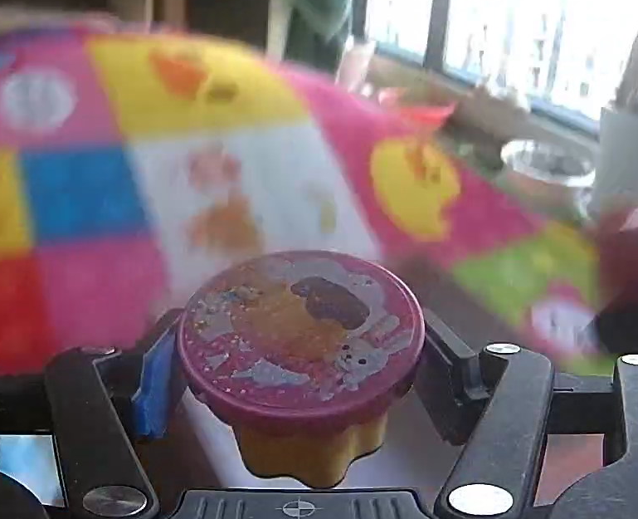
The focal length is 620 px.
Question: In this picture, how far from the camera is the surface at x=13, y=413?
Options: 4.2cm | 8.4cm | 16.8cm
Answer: 8.4cm

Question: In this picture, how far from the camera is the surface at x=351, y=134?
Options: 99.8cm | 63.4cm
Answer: 63.4cm

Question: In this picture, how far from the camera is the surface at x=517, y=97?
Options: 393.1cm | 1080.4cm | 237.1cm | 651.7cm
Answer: 237.1cm

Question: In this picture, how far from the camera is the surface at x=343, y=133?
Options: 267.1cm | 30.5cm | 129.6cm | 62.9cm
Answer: 62.9cm

